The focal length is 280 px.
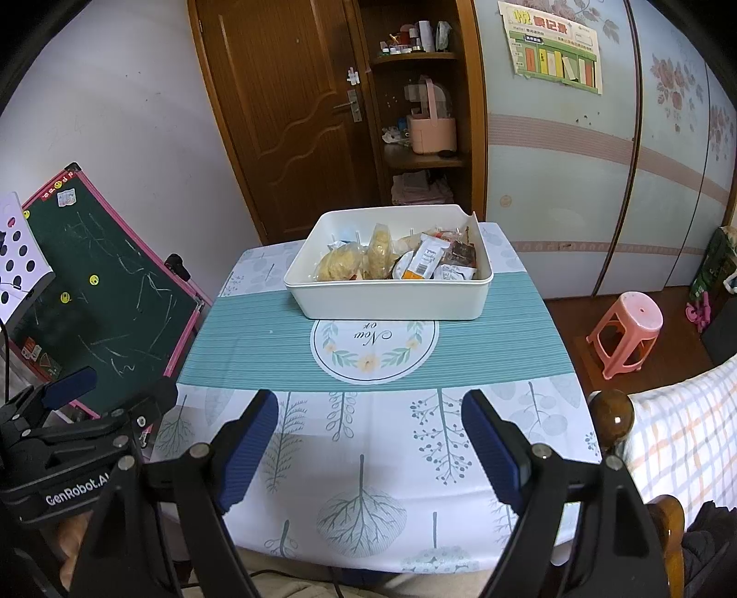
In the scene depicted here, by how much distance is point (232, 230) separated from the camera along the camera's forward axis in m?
1.47

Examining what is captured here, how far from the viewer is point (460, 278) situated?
16.76 inches

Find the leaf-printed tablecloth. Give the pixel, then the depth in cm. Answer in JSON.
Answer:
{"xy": [368, 460], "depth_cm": 30.3}

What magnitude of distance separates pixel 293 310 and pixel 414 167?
75.0cm

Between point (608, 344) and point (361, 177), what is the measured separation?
1.62 m

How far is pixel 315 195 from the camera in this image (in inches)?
62.76

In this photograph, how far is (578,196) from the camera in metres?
0.84

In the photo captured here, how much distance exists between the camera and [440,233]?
1.661 feet

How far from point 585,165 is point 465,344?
1011 mm

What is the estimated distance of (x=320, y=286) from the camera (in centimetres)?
40.5

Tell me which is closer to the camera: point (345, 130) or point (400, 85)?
point (400, 85)

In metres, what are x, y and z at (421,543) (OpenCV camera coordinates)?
(0.055, 0.240, 0.222)

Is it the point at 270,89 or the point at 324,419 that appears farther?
the point at 270,89

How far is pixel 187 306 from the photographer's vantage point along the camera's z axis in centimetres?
75.0

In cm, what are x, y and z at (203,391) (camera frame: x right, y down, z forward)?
(-28.1, 12.6, 40.6)

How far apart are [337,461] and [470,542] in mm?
185

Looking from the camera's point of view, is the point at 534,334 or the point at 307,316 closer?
the point at 534,334

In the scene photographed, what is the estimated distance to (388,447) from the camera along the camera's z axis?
1.020 feet
